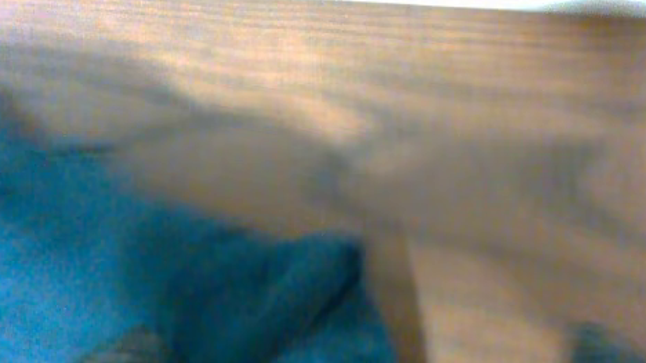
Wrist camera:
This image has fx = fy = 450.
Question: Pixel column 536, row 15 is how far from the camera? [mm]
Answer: Maybe 196 millimeters.

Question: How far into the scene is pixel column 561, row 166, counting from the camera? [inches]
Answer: 7.0 inches or so.

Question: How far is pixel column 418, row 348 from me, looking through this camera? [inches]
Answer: Approximately 6.7 inches.

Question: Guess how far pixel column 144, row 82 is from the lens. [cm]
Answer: About 22.8 centimeters.

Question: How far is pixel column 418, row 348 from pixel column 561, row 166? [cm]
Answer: Somewhere around 9.4 centimeters.

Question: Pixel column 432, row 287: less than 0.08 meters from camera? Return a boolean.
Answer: False

